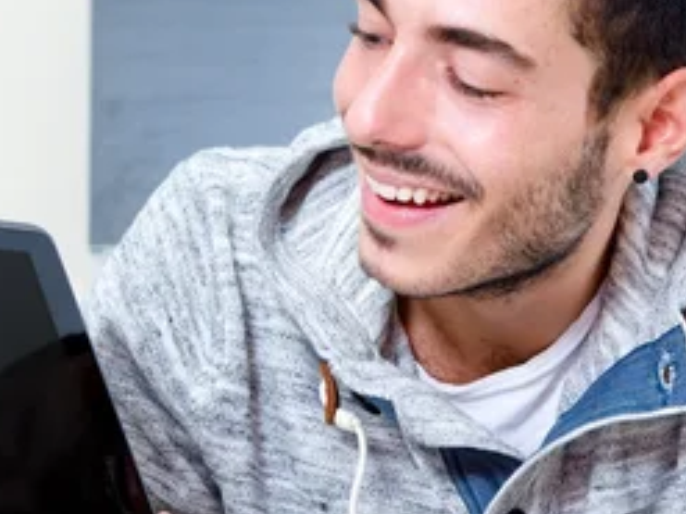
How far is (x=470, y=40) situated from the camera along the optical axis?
5.05 feet

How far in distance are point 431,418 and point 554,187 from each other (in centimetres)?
23

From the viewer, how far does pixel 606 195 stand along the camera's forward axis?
1.63 meters

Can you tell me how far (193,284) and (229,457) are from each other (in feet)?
0.43

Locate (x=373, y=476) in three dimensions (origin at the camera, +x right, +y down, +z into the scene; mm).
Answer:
(21, 153, 1515)

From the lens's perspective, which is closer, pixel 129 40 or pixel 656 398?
pixel 656 398

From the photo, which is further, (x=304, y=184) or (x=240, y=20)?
(x=240, y=20)

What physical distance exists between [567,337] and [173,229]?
0.30m

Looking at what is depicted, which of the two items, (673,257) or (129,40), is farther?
(129,40)

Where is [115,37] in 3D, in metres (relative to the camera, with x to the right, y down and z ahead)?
(-0.29, -0.28, 2.79)

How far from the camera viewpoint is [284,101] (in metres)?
2.78

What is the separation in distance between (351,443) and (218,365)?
0.11 metres

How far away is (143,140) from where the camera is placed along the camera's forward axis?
277cm

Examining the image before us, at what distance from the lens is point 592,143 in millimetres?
1627

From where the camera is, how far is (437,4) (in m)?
1.53

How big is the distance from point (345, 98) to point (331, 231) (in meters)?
0.11

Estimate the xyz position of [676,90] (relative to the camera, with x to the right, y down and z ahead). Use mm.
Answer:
(254, -127, 1662)

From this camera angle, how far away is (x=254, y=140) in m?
2.77

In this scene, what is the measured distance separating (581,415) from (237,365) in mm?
254

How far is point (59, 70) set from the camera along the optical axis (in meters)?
3.12

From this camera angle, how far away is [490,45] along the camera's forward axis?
1.54 m
